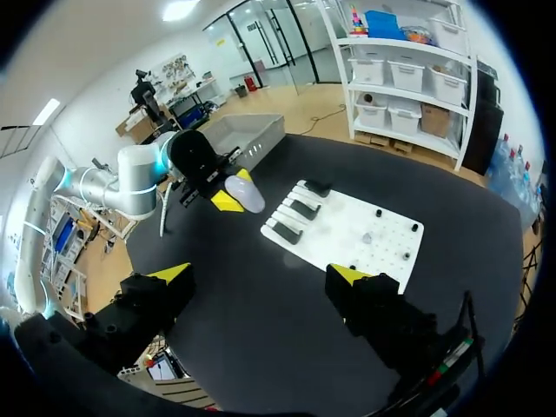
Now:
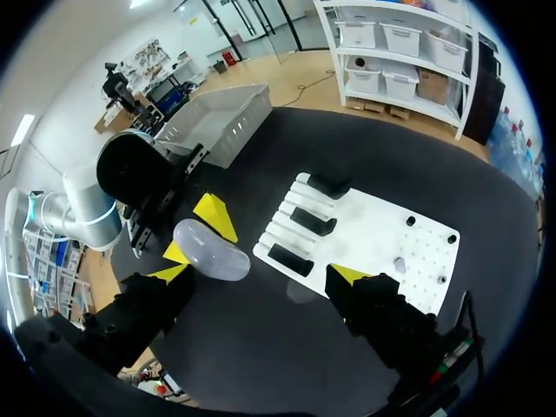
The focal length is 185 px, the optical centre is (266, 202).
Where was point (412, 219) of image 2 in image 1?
[379, 211]
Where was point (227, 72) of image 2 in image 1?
[247, 97]
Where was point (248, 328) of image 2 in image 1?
[249, 288]
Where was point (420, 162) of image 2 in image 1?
[393, 175]
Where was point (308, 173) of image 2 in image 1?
[306, 180]
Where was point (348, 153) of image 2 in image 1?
[338, 168]
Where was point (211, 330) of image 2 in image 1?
[217, 292]
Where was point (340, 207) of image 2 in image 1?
[327, 203]
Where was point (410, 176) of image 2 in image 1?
[383, 185]
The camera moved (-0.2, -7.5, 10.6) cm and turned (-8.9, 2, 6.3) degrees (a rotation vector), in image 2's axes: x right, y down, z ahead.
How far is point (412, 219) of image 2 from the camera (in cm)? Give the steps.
In image 1: (379, 211)
Lens distortion: too large to triangulate
Estimated depth ≈ 19.2 cm
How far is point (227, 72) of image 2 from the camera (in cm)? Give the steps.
In image 1: (247, 97)
Lens distortion: too large to triangulate
Estimated depth ≈ 320.3 cm
